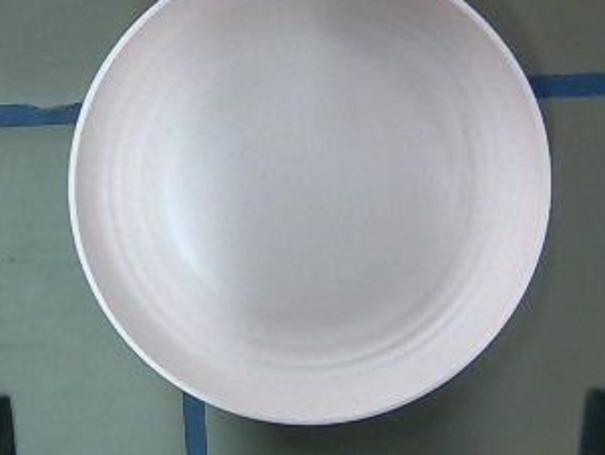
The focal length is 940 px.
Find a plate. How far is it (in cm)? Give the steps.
Location: (312, 160)
Opposite edges: (69, 185), (549, 185)
Apparent size = 549 − 69 = 480 px
Real size ≈ 19.9 cm
Depth = focal length × real size / apparent size = 940 × 19.9 / 480 = 39.0 cm
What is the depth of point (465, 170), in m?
0.406
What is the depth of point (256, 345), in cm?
42.0
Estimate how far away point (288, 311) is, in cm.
42.0
